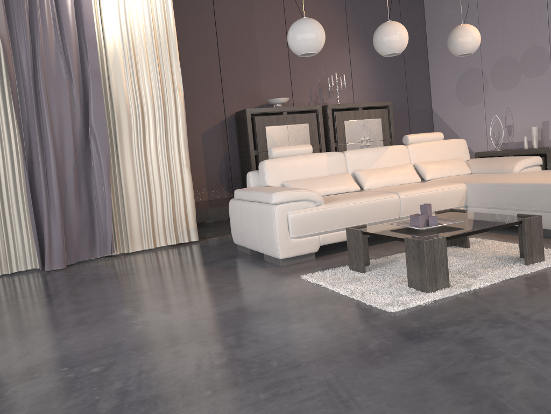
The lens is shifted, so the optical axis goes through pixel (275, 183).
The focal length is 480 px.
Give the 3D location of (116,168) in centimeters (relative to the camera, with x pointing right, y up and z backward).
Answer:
(-147, 13, -440)

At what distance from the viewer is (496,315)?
207 centimetres

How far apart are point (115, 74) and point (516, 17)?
497 cm

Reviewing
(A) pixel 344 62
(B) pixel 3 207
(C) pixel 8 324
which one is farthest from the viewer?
(A) pixel 344 62

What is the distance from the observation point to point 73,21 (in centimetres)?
410

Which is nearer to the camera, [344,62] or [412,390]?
[412,390]

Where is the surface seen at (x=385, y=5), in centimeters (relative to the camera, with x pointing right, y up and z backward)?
(164, 266, -715)

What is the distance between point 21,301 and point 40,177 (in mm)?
1224

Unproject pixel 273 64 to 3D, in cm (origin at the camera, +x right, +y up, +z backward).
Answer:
(-3, 158, -636)

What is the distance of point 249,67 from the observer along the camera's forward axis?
6.22 metres

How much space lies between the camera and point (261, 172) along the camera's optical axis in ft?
13.3

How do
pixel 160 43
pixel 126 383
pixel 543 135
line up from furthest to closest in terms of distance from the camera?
1. pixel 543 135
2. pixel 160 43
3. pixel 126 383

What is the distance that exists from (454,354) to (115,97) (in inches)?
145

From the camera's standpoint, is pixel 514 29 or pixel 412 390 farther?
pixel 514 29

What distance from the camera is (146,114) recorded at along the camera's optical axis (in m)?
4.52

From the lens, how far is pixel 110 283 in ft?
11.0

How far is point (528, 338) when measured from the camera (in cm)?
181

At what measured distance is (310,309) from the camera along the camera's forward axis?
2.39 metres

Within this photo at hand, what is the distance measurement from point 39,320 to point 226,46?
429 cm

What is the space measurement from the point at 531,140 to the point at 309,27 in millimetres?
3904

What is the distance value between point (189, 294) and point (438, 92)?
5846 millimetres

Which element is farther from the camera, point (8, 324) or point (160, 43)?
point (160, 43)

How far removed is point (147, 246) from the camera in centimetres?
453
